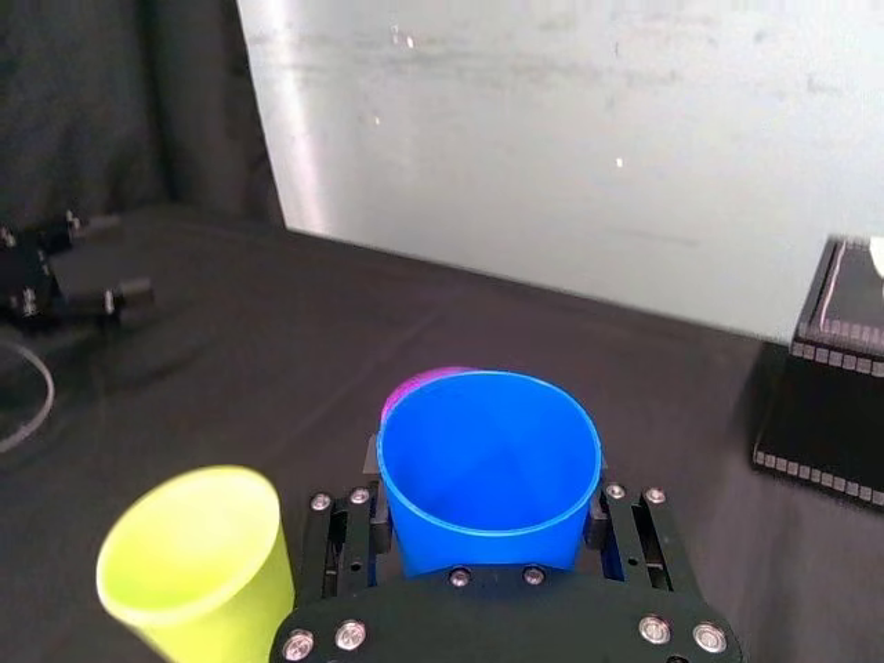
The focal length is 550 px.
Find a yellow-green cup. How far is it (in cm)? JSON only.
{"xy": [195, 572], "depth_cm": 22.7}
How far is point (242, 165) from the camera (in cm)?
89.3
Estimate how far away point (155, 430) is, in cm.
37.6
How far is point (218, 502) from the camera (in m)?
0.225
